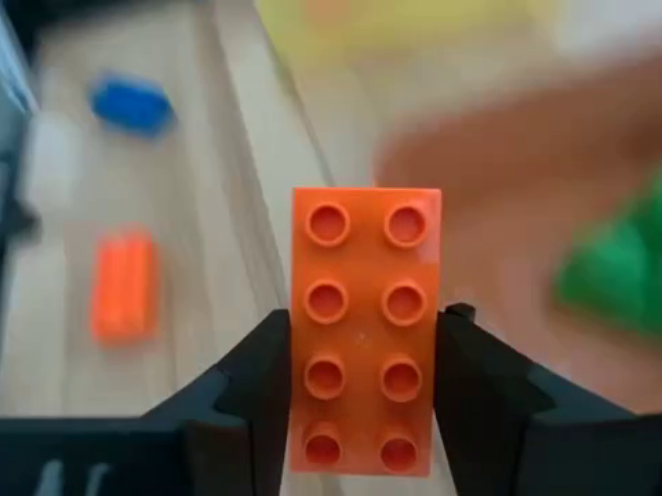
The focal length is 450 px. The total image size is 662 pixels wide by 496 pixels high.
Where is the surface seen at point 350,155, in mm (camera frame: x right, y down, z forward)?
(13, -63, 306)

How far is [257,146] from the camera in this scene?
0.33 metres

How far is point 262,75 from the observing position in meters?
0.37

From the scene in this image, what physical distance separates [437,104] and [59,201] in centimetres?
28.9

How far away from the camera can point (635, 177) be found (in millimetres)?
259

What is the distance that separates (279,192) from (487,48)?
7.72 inches

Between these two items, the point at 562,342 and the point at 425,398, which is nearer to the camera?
the point at 425,398

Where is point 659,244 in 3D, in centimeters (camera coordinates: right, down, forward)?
(15.2, -0.2, 21.4)

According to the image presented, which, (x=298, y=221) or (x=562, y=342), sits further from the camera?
(x=562, y=342)

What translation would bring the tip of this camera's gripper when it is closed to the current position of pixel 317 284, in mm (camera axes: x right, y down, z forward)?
(-7, -11, -17)

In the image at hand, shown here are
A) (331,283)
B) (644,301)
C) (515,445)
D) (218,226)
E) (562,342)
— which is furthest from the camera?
(218,226)

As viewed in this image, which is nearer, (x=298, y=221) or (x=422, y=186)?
(x=298, y=221)

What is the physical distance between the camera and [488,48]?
34.4 cm

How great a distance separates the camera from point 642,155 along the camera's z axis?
0.26m

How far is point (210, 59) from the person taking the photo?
0.39 metres

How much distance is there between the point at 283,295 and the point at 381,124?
0.472ft

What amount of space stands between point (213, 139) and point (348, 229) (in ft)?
0.90

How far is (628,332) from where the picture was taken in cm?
21.6

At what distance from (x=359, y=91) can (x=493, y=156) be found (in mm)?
147

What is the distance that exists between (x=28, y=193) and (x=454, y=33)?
361 mm

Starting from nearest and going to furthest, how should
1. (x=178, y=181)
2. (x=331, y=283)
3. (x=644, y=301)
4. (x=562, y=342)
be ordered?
(x=331, y=283) < (x=644, y=301) < (x=562, y=342) < (x=178, y=181)

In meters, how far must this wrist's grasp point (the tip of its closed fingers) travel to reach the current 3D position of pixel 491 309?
0.15

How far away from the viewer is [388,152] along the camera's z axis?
0.20 m

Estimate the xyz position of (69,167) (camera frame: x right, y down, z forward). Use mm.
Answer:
(-211, -65, 347)

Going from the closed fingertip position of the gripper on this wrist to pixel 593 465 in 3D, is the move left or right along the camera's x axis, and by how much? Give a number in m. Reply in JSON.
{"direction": "right", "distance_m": 0.023}

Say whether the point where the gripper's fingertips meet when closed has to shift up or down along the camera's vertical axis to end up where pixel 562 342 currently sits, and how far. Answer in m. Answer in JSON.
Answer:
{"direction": "down", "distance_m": 0.026}

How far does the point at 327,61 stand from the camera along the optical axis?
36.4 cm
